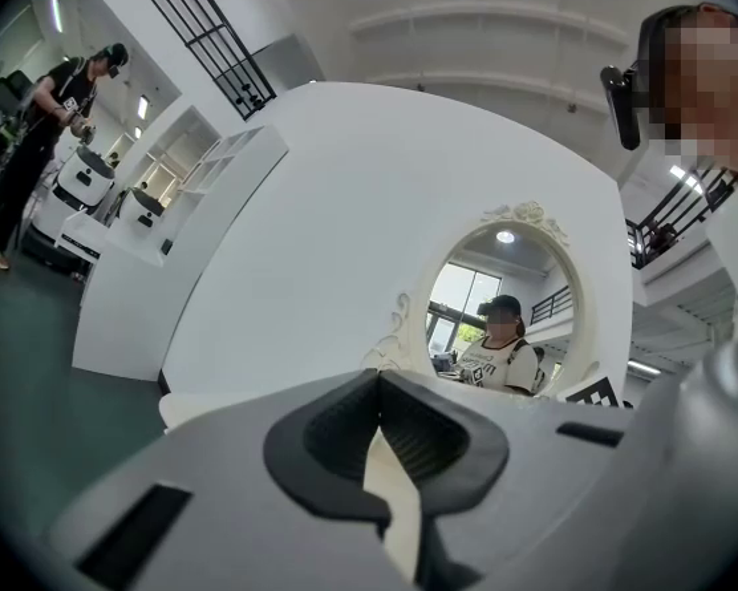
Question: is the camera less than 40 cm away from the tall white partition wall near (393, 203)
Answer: no

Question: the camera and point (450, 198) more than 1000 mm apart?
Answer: no

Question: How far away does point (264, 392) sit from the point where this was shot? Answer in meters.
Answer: 0.693 m

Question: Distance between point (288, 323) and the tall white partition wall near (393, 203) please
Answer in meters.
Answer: 0.636 m

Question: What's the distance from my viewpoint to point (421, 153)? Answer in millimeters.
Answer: 809 mm

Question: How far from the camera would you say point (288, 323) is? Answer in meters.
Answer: 0.750 m

